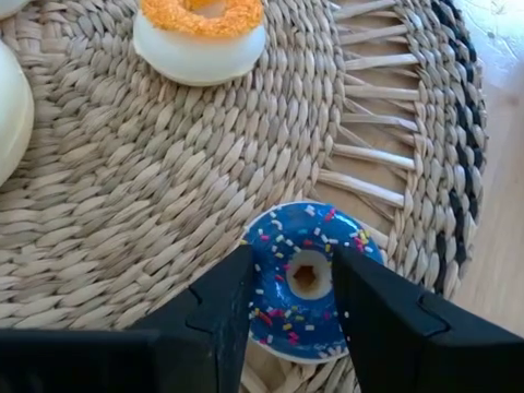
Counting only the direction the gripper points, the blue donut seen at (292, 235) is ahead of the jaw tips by 0.7 centimetres.
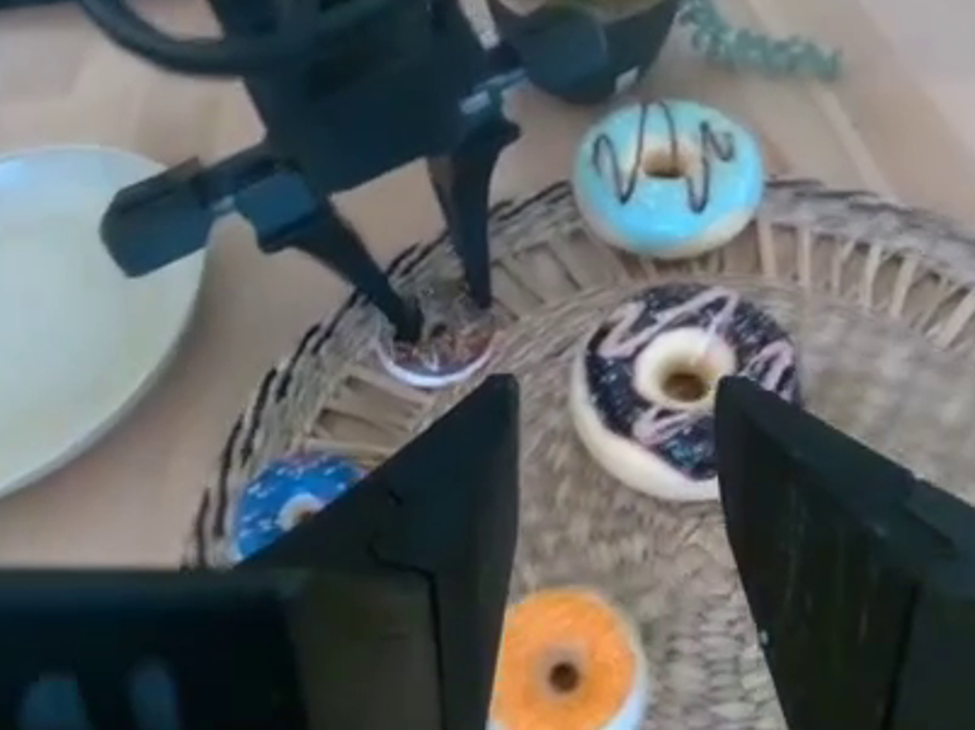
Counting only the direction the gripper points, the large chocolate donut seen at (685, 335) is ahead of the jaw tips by 16.1 centimetres.
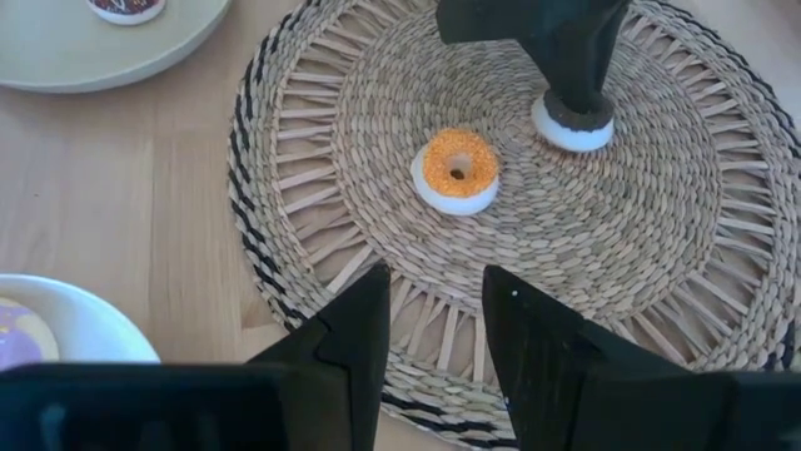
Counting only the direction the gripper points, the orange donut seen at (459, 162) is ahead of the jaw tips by 12.9 centimetres.
